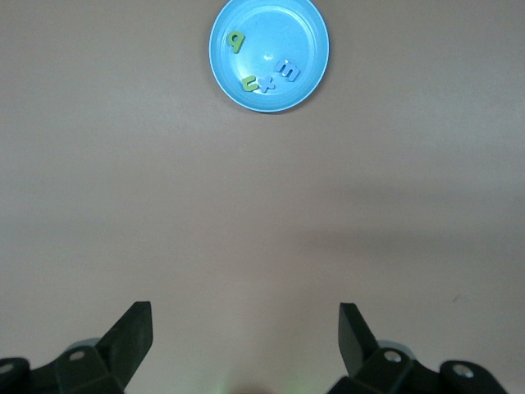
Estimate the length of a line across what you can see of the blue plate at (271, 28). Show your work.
Physical span ≈ 19.9 cm
Edge pixels: (209, 56), (328, 56)
Span in the image = 328 - 209 = 119 px
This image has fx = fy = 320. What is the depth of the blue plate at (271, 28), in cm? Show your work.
Distance from the camera = focal length · physical span / span in the image = 320 · 19.9 / 119 = 53.5 cm
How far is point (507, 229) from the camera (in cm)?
58.2
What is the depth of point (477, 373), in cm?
9.3
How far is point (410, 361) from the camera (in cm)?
10.2
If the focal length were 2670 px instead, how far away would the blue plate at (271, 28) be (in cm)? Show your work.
Distance from the camera = focal length · physical span / span in the image = 2670 · 19.9 / 119 = 446.5 cm
